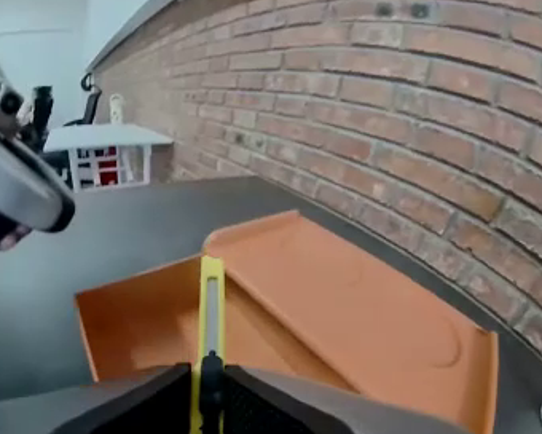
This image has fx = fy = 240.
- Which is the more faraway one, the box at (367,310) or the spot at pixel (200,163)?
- the spot at pixel (200,163)
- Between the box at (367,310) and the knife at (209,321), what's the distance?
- 0.126 m
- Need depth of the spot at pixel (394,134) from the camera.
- 0.450 m
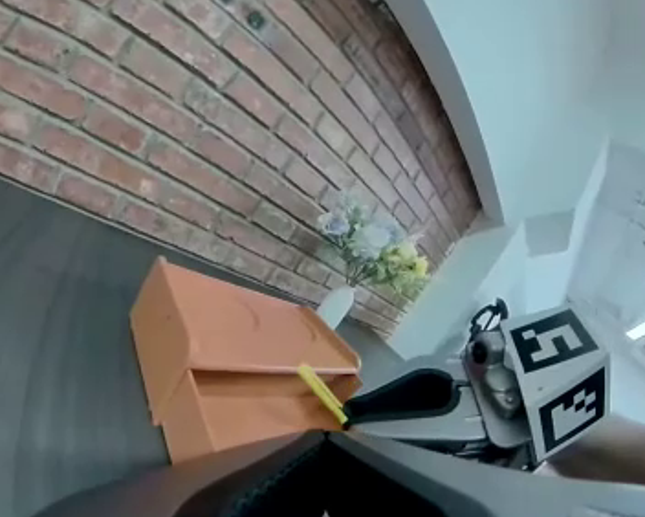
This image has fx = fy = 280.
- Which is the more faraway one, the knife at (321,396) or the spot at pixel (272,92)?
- the spot at pixel (272,92)
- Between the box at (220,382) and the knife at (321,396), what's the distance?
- 0.096 m
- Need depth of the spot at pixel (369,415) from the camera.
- 0.189 m
